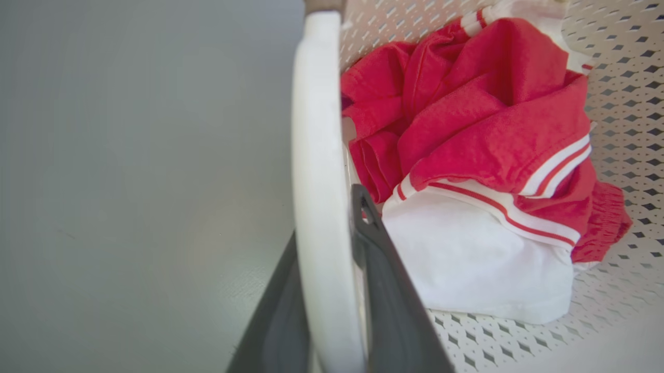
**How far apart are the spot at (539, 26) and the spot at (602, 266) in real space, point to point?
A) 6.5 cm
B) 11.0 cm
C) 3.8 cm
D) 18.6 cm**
D

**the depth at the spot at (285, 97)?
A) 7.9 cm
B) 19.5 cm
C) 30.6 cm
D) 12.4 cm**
B

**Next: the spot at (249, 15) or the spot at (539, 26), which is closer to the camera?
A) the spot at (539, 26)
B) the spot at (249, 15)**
A

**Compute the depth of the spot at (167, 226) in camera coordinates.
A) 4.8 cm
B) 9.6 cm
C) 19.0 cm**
C

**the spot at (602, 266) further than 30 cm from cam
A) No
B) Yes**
A

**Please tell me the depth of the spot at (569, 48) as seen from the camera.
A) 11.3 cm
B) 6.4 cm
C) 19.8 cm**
C

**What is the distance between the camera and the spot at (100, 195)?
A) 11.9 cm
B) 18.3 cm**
B

